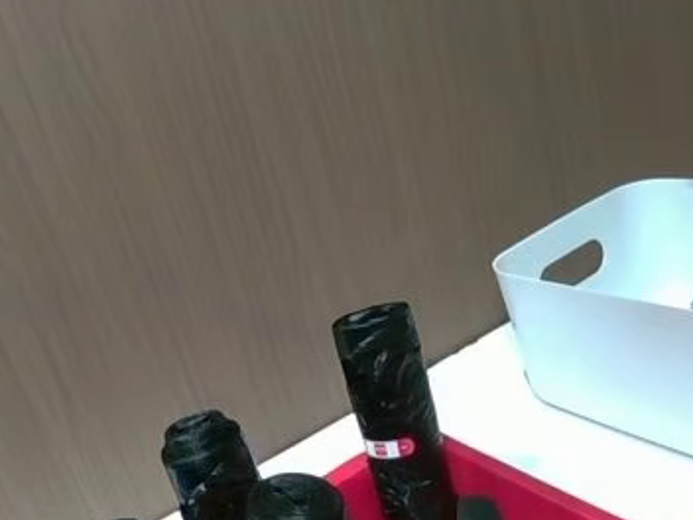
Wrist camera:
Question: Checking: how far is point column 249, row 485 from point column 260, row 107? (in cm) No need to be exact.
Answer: 30 centimeters or so.

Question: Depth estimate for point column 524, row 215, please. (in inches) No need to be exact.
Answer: Around 29 inches.

